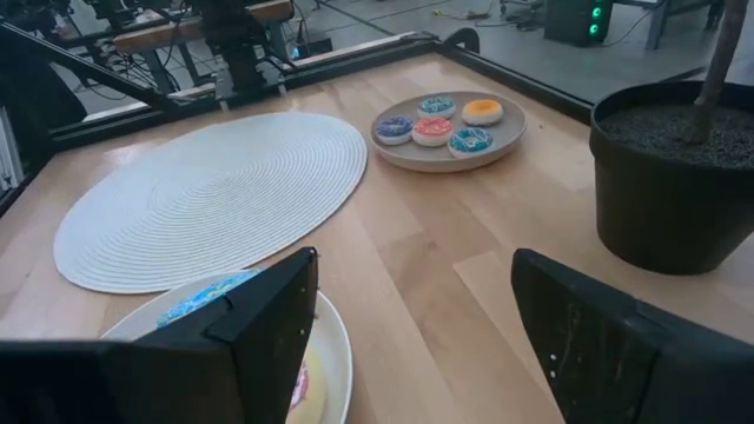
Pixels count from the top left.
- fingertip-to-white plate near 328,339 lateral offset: Left by 43 millimeters
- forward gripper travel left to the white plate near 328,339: 107 millimeters
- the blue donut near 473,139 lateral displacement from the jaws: Right by 95 millimeters
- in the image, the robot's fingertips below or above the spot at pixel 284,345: Above
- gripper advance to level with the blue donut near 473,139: 327 millimeters
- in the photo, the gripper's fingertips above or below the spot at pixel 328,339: Above
